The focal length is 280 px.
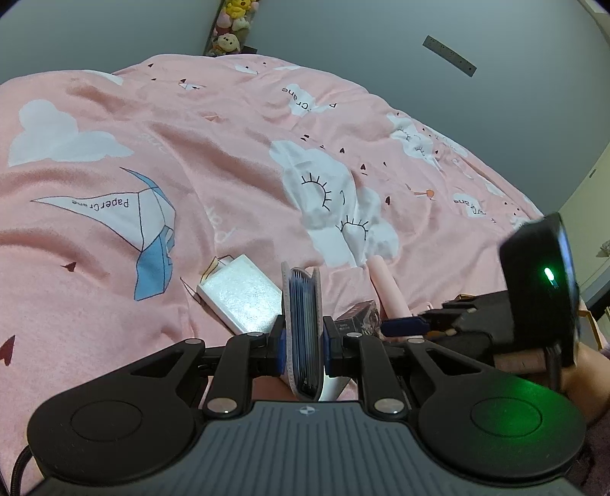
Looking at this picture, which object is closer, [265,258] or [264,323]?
[264,323]

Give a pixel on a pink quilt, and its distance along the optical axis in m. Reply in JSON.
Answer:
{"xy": [228, 171], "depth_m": 0.325}

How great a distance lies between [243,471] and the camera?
40 millimetres

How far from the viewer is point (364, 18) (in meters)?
1.450

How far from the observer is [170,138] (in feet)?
1.004

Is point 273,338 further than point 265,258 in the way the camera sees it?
No

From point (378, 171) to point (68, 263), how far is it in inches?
20.72

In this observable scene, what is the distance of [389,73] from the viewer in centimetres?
169.1

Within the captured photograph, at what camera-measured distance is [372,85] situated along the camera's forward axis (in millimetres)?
1777

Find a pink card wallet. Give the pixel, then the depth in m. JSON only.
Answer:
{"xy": [302, 324], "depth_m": 0.126}

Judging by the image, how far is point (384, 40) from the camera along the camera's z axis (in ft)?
5.028

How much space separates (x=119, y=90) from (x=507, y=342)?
0.508 m

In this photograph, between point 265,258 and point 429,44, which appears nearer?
point 265,258

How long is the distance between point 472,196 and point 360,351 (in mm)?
829

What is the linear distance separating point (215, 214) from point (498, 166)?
2443 mm

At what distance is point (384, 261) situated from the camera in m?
0.390

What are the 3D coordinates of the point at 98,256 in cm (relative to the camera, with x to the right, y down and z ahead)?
(-12.9, 0.1, 14.4)

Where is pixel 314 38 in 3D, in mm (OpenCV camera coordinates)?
(62, -1553, 1619)

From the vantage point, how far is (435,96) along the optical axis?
5.611 feet
